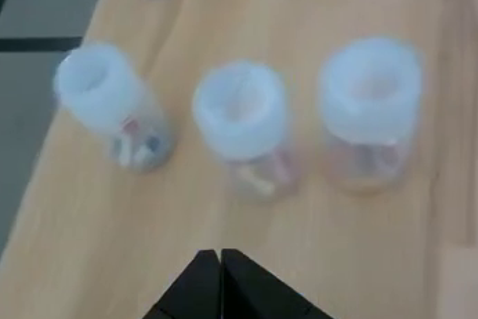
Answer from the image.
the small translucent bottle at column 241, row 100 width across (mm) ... 33
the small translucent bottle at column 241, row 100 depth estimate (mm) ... 152
